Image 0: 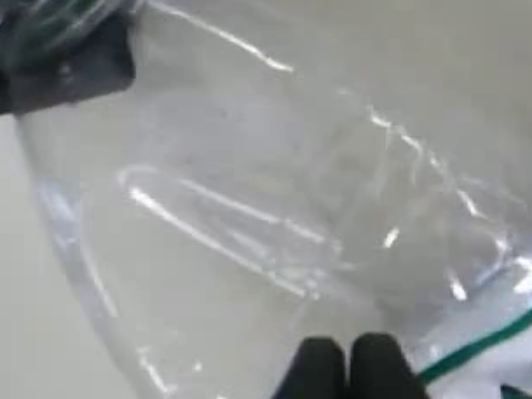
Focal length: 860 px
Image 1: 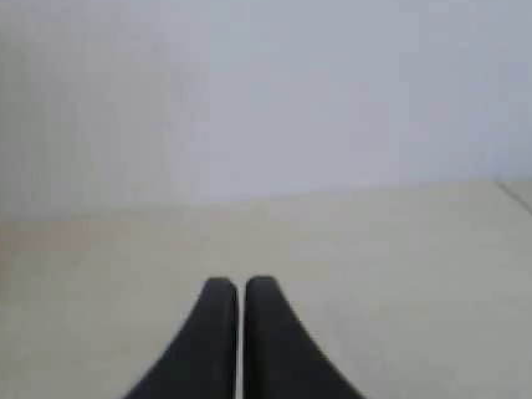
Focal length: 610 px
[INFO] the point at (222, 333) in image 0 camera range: 0.179 m
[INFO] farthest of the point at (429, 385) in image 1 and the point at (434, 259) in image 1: the point at (434, 259) in image 1
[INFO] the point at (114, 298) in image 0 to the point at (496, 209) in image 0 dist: 0.095 m
